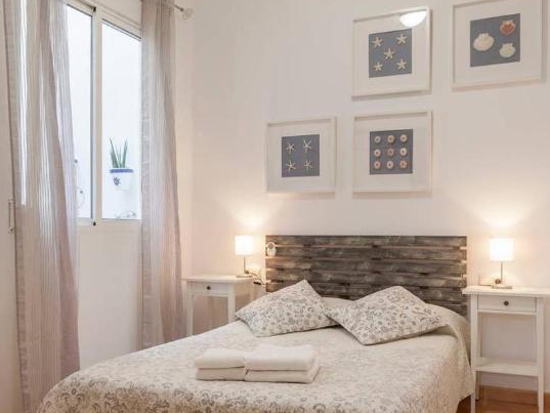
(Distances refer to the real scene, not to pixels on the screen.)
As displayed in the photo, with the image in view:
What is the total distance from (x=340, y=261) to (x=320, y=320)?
68 centimetres

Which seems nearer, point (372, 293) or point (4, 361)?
point (4, 361)

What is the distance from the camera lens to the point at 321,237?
3.95 metres

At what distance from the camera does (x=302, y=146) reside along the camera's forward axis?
4124 mm

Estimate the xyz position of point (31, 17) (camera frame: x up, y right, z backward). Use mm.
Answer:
(1000, -1297, -3093)

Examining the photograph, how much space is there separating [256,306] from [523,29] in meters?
2.42

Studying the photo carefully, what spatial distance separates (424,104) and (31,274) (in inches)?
105

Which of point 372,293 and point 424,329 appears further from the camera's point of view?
point 372,293

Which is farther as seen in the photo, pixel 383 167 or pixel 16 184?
pixel 383 167

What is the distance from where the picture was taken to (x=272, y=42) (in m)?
4.32

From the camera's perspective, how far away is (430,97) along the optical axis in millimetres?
3743

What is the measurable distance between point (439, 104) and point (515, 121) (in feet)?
1.64

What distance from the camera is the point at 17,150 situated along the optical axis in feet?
9.73

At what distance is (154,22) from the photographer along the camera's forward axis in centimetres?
407

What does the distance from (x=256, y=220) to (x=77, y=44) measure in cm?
172

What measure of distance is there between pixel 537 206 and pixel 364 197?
114 centimetres

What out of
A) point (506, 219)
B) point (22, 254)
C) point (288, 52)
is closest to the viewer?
point (22, 254)

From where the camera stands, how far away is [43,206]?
307 cm

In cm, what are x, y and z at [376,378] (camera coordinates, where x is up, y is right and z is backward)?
(-70, 41, -218)

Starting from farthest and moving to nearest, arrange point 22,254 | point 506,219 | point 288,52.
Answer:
point 288,52 → point 506,219 → point 22,254

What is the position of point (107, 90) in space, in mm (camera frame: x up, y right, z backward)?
(776, -1131, -3862)

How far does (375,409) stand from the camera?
181 centimetres

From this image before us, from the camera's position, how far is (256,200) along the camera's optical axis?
431 centimetres
